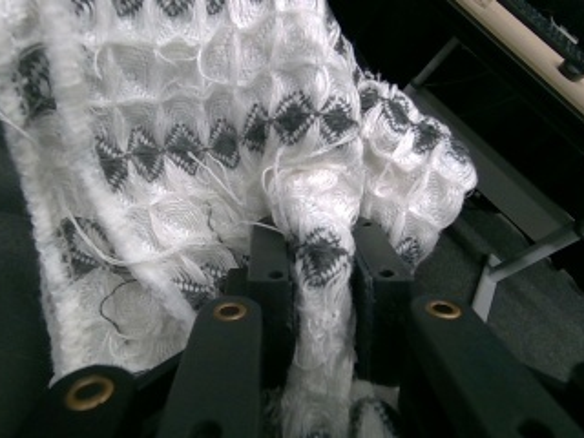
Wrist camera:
3D distance between the spot at pixel (433, 57) and the white cloth at (212, 156)	144.2 cm
farther object (the spot at pixel (468, 254) | the white cloth at (212, 156))	the spot at pixel (468, 254)
depth difference (the spot at pixel (442, 86) farther than the spot at pixel (581, 139))	60.1 cm
the spot at pixel (166, 272) depth value	10.7 cm
sensor-to-spot at pixel (552, 333) distance	161.8 cm
the spot at pixel (433, 57) depth estimate	136.1 cm
